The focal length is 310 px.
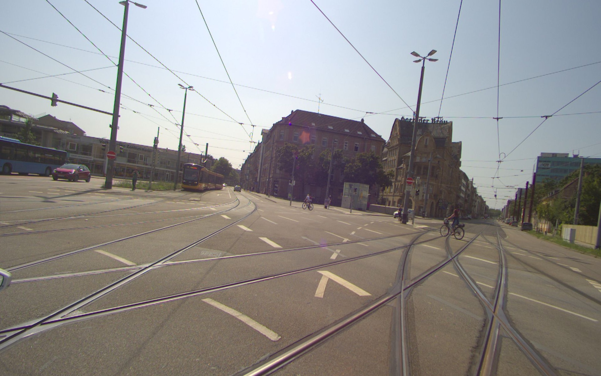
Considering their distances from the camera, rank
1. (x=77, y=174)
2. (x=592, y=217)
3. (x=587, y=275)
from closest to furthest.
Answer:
1. (x=587, y=275)
2. (x=77, y=174)
3. (x=592, y=217)

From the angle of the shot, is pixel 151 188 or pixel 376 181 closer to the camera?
pixel 151 188

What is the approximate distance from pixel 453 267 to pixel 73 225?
10190 mm

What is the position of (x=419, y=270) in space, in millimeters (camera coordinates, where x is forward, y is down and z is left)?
(7628, 1767, -2904)

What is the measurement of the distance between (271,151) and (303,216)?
57932 mm

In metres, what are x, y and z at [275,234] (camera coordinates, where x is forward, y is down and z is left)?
(10.67, 1.27, 0.90)

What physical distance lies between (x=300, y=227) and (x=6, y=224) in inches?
366

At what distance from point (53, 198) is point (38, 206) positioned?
321cm

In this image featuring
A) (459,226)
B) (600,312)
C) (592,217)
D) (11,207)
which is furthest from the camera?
(592,217)

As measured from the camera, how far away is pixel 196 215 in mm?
13690

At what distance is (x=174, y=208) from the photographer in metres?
15.6

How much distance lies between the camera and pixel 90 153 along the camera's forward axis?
63.4m

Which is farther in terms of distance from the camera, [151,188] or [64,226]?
[151,188]

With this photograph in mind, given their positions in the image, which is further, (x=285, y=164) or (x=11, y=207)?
(x=285, y=164)

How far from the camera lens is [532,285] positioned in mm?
7476

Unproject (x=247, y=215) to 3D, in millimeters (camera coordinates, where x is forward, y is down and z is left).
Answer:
(16659, 992, 2924)

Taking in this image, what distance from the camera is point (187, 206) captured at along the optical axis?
17.3 metres

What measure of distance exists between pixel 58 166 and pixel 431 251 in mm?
38077

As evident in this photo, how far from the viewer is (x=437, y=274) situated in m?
7.39

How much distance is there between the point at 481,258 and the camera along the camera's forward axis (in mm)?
11394

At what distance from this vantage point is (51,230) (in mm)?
6872

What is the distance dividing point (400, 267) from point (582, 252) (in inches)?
864

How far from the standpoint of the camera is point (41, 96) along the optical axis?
70.9 ft
